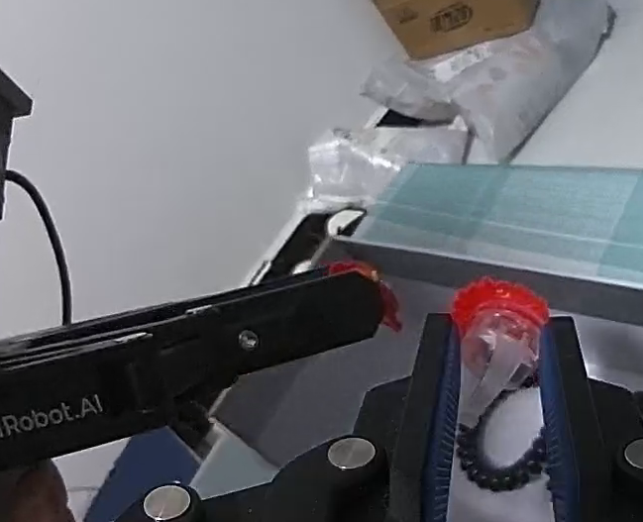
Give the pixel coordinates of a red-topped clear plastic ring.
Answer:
[498,331]

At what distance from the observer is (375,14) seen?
45.44 inches

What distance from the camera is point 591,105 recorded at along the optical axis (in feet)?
3.066

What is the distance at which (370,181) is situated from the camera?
1057mm

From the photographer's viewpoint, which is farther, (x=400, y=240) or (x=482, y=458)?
(x=400, y=240)

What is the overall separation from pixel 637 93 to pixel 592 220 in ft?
2.551

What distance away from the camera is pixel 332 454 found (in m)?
0.085

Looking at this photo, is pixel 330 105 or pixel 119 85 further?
pixel 330 105

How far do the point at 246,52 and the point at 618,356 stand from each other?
964mm

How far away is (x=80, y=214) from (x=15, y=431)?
0.915m

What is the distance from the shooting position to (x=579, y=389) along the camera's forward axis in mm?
91

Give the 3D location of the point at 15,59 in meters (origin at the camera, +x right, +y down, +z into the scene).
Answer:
(-0.496, -0.278, 0.831)

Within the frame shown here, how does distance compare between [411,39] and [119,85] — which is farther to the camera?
[411,39]

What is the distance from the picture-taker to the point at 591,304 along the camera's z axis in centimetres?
17.8

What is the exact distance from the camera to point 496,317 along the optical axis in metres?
0.121

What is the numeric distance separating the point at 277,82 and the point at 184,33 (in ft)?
0.663

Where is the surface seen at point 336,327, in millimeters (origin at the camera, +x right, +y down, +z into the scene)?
(3, 17, 157)

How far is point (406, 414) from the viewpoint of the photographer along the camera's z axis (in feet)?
0.300
